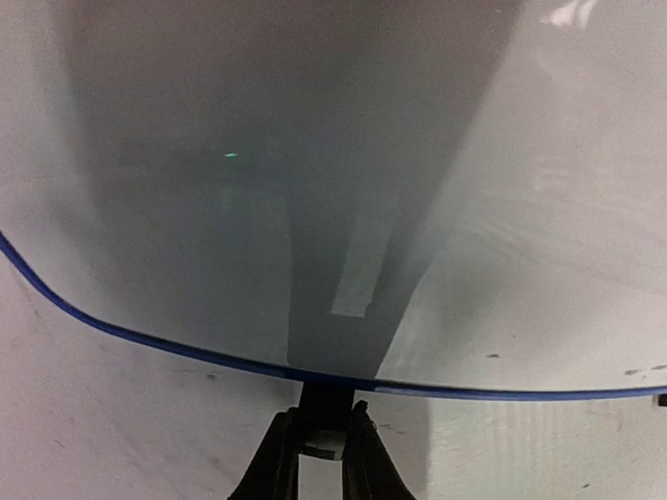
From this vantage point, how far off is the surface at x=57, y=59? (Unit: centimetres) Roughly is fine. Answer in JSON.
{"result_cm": 12}
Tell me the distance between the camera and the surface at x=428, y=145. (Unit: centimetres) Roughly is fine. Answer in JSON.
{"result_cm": 11}
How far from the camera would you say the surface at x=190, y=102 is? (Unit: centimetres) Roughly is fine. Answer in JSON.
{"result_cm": 11}
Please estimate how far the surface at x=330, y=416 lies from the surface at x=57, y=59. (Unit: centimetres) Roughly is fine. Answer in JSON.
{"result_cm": 18}
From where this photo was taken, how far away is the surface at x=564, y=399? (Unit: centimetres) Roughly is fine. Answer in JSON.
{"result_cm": 10}
